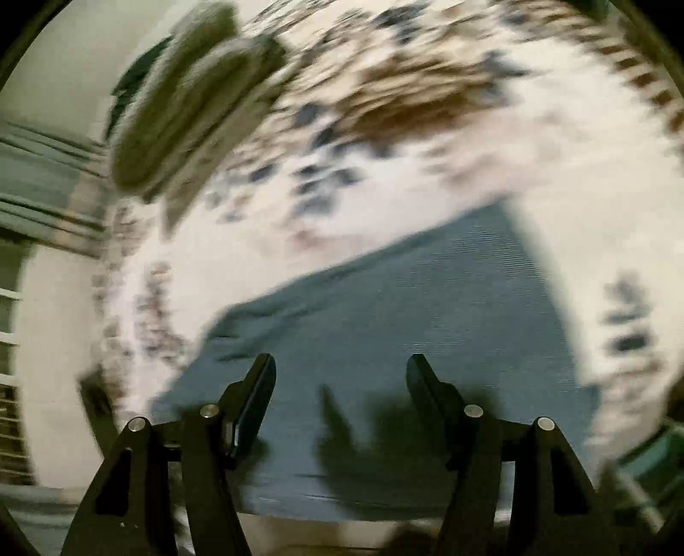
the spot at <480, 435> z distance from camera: 59mm
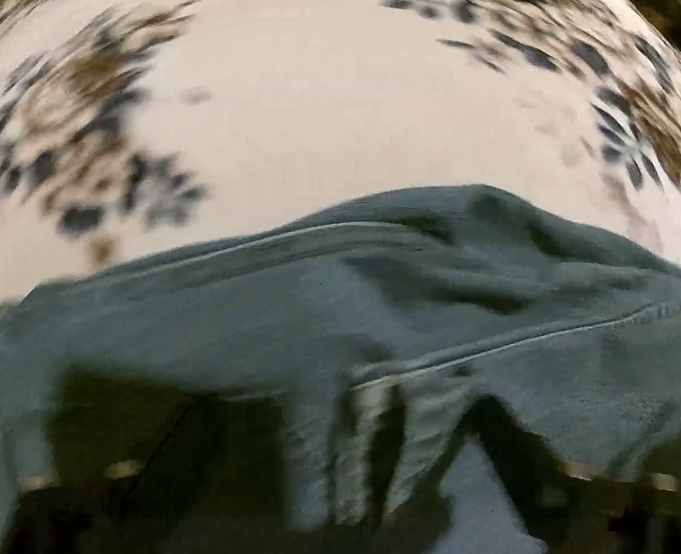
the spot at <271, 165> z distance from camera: 140mm
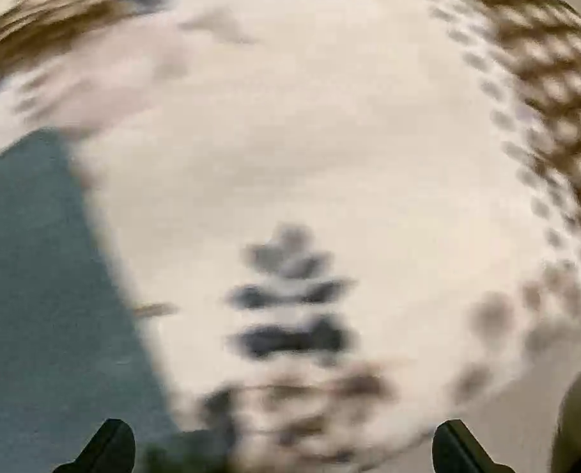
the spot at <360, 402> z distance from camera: 166mm
